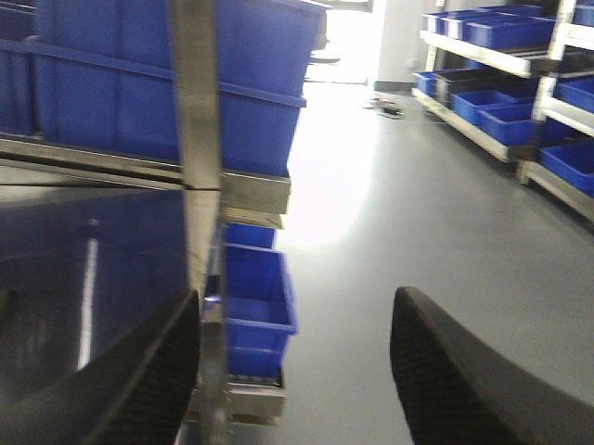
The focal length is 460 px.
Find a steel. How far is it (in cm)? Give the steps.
Pixel: (192, 18)
Edges: (176, 96), (217, 93)
Apparent size = sqrt((217 - 176)^2 + (96 - 93)^2) = 41 px
Physical size: about 6.5 cm
Distance from the camera = focal length * physical size / apparent size = 460 * 6.5 / 41 = 72.9 cm
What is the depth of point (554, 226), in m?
2.727
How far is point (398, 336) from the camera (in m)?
0.114
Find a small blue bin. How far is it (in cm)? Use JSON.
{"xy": [261, 301], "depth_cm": 151.8}
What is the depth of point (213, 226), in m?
0.688
